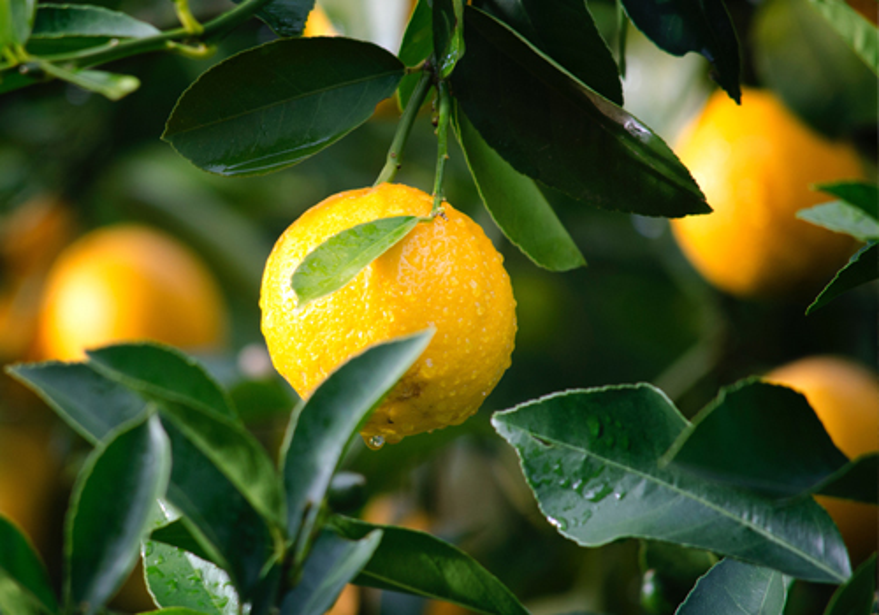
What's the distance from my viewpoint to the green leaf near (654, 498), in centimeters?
32.9 centimeters
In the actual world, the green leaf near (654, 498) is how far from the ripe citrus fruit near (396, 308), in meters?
0.080 meters
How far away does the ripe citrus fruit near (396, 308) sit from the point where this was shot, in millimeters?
324 millimeters
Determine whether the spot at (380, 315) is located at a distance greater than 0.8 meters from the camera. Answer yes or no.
No
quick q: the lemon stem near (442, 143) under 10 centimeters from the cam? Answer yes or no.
No
